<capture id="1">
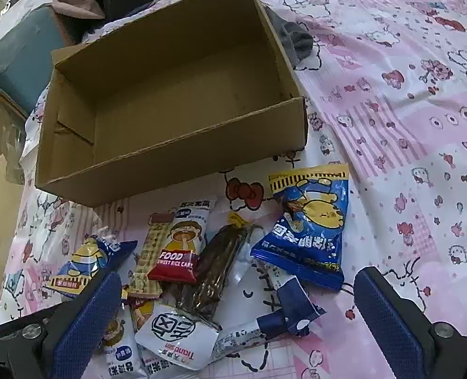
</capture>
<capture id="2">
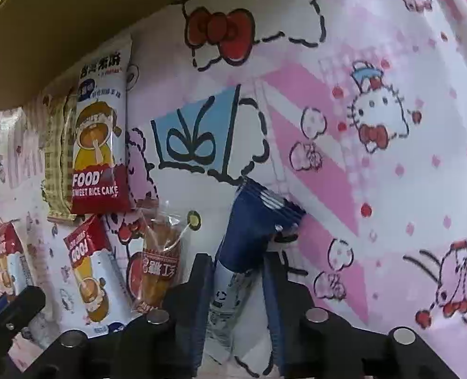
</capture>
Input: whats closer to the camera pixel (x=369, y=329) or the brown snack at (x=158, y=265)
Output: pixel (x=369, y=329)
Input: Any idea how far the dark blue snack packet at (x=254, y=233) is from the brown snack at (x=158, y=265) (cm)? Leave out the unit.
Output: 5.4
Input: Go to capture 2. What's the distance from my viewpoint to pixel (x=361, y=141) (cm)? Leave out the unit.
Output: 10.4
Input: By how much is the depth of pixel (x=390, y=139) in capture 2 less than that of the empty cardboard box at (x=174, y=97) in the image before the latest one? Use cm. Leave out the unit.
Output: 26.7
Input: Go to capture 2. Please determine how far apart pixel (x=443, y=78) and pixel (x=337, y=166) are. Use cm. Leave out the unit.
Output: 6.0
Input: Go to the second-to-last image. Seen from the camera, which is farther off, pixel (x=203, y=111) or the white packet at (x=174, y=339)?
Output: pixel (x=203, y=111)
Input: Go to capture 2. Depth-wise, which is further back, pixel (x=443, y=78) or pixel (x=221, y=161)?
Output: pixel (x=221, y=161)
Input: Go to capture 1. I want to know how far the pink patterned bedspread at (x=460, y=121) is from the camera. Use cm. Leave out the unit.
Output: 23.6
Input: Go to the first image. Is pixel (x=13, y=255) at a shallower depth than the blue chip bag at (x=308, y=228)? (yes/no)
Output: No
